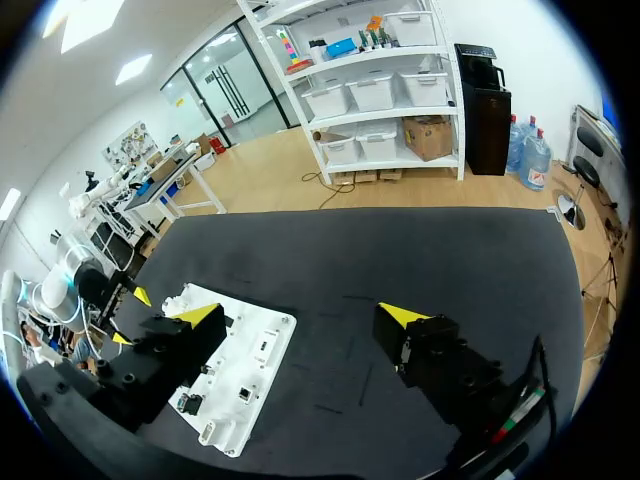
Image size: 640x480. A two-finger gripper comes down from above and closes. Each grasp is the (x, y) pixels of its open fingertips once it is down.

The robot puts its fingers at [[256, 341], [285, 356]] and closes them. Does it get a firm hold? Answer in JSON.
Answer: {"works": true}

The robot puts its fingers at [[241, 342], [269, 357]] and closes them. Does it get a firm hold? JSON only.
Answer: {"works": false, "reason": "finger_hits_object"}

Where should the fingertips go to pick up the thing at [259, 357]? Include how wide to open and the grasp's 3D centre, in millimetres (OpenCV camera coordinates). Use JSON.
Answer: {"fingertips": [[262, 369], [278, 329]], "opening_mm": 65, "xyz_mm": [-53, 160, 260]}

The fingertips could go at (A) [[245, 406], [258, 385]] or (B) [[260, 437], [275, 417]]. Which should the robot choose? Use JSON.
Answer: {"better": "A", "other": "misses"}

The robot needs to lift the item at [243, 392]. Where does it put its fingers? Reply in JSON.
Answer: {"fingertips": [[233, 396], [268, 391]]}

